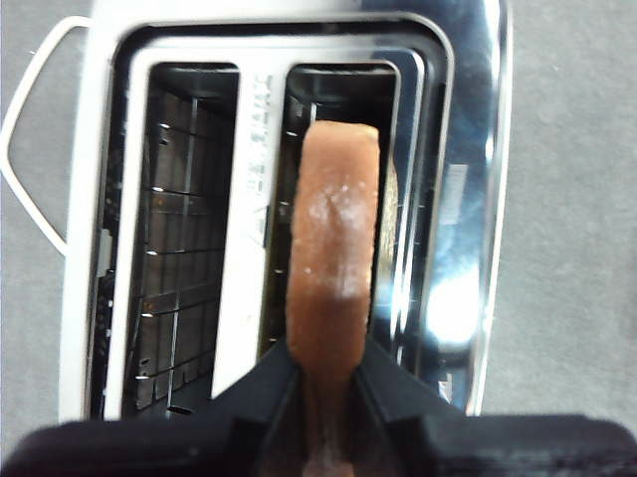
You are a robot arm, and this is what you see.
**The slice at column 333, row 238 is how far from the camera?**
8.7 centimetres

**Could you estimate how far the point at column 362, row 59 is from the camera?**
14.3 centimetres

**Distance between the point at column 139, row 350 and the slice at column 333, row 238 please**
12.7 centimetres

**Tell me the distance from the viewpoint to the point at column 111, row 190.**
17.1 centimetres

